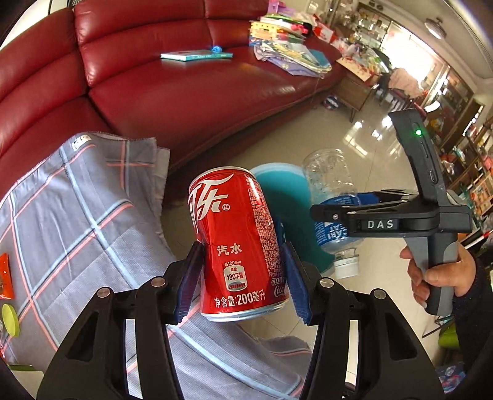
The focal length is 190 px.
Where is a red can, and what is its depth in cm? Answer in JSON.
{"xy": [243, 281], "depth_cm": 8.8}
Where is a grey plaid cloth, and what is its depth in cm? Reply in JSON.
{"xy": [81, 228], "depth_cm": 18.0}
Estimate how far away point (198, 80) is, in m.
0.53
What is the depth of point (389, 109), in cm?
243.1
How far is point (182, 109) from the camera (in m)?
0.45
